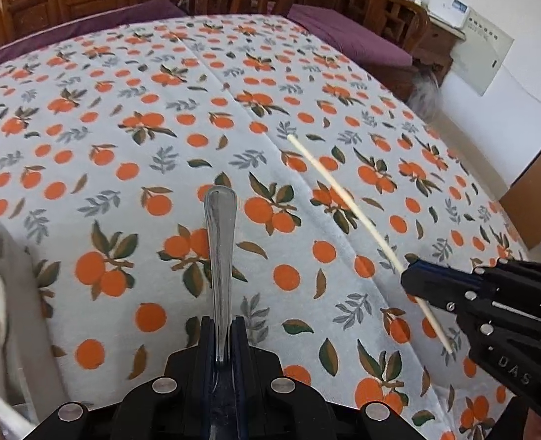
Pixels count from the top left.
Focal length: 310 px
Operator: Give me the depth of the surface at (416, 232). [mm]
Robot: roughly 287 millimetres
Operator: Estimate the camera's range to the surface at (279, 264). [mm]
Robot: roughly 229 millimetres
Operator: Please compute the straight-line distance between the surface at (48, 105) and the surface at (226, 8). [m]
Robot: roughly 0.614 metres
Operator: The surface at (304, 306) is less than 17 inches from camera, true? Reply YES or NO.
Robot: YES
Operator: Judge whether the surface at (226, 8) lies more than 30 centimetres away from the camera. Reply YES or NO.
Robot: YES
